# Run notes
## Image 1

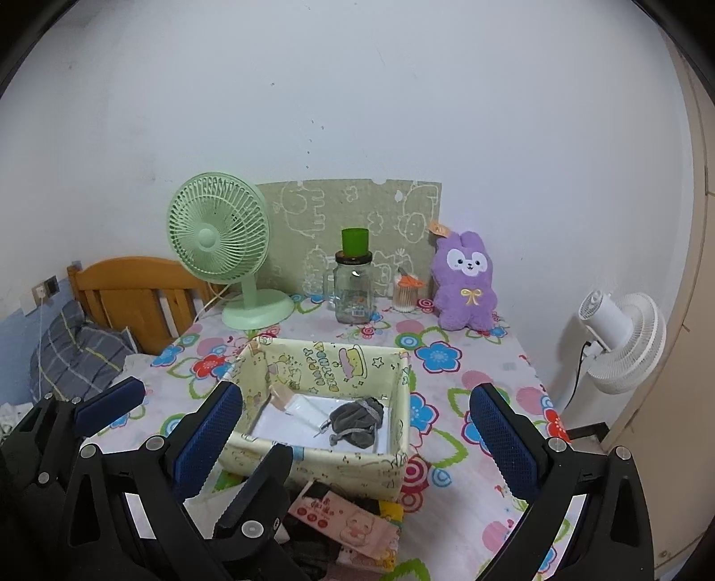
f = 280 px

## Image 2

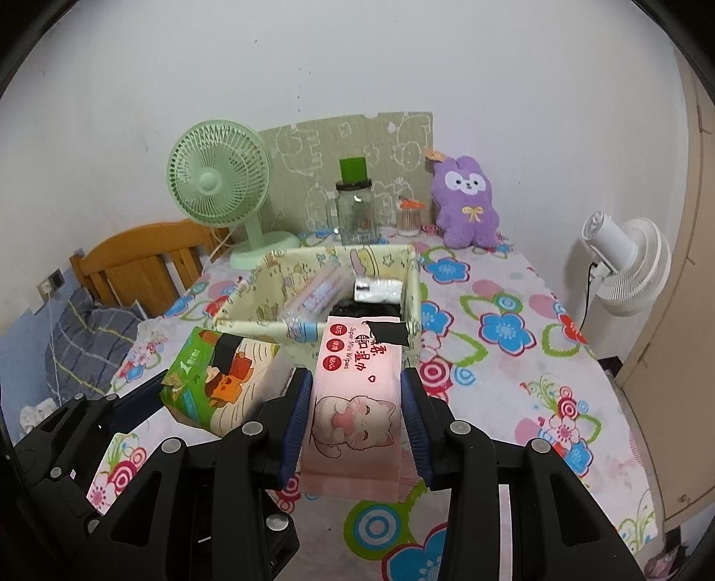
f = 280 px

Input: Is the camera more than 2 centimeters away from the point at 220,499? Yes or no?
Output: yes
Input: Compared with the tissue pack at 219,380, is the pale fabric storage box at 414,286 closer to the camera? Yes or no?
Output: no
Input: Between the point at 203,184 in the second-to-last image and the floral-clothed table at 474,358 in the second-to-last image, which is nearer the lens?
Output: The nearer one is the point at 203,184 in the second-to-last image.
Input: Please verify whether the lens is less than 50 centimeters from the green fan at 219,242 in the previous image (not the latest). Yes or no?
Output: yes
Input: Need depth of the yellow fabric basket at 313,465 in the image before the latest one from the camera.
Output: The depth is 20.0 centimeters.
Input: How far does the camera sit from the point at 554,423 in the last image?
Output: The depth is 20.3 centimeters.
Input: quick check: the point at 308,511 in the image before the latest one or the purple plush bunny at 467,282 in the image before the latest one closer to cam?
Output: The point at 308,511 in the image before the latest one is closest.
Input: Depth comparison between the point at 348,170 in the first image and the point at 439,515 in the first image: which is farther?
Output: My answer is the point at 348,170 in the first image.
